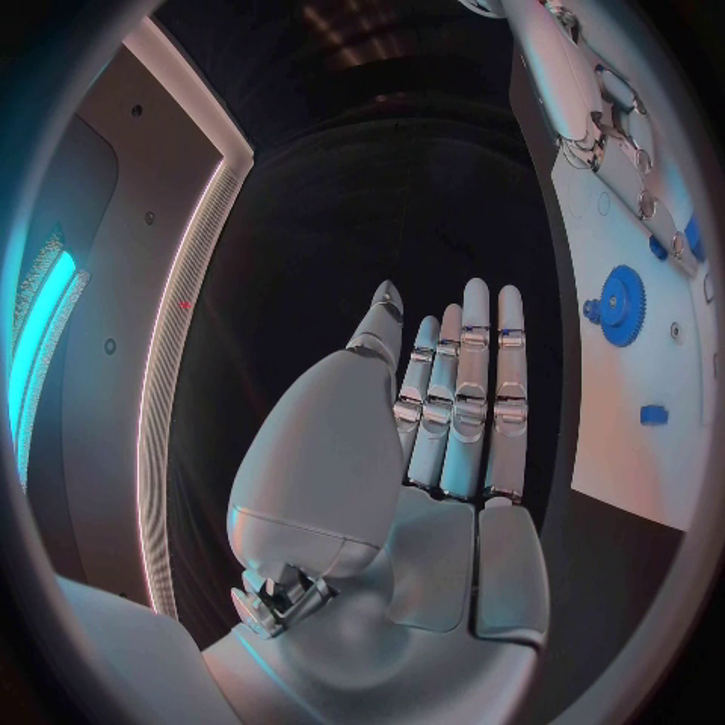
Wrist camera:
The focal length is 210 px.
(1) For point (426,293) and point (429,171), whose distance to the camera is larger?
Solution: From the camera's viewpoint, the farther of point (426,293) and point (429,171) is point (429,171).
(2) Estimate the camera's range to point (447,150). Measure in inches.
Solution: Point (447,150) sits 21.6 in from the camera.
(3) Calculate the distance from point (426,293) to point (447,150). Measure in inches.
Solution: The direct distance between point (426,293) and point (447,150) works out to 19.6 in.
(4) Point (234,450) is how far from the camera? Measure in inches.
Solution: The range from the camera to point (234,450) is 23.5 in.
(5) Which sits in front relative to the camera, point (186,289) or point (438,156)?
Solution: Of point (186,289) and point (438,156), the camera is closer to point (438,156).
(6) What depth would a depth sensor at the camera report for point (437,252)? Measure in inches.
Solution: From the viewpoint of this photo, point (437,252) is 19.1 in away.
